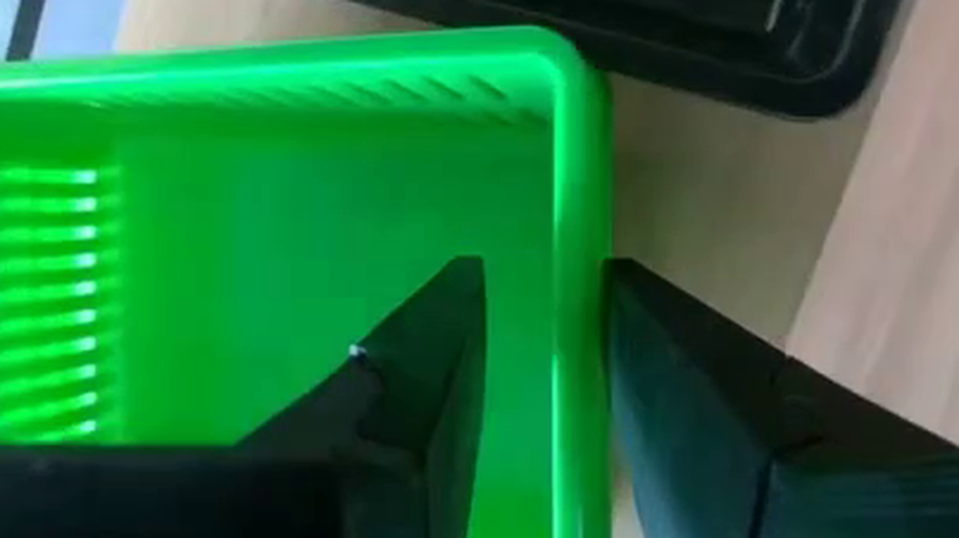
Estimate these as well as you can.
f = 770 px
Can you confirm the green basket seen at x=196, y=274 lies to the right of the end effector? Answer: No.
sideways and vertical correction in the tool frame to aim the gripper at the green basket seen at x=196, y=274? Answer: The gripper should go 0.088 m left and 0.043 m down.
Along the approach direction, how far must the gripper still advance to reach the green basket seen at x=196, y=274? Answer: Around 0.086 m to go.
